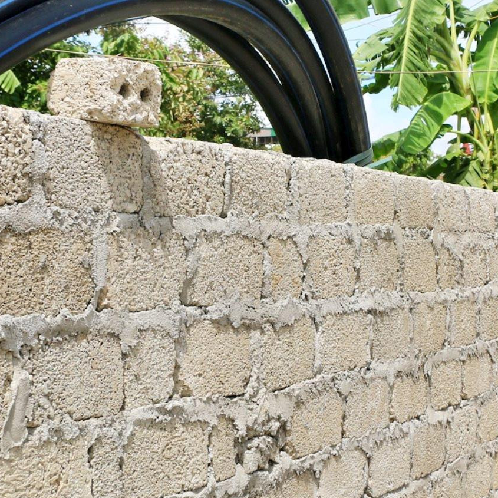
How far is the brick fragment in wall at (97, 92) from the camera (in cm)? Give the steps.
Edge pixels: (48, 81), (161, 95)
Physical span ≈ 23.0 cm
Span in the image = √((161 - 48)² + (95 - 81)²) = 114 px
Focal length ≈ 1030 px
Distance = focal length · physical span / span in the image = 1030 · 23.0 / 114 = 207.8 cm
